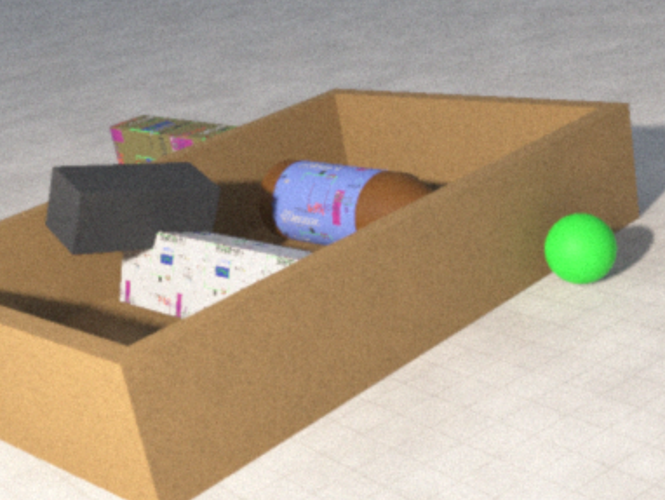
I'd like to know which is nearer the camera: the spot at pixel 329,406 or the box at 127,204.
spot at pixel 329,406
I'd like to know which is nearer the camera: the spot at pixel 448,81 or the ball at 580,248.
ball at 580,248
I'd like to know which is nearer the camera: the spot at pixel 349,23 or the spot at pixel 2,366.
spot at pixel 2,366
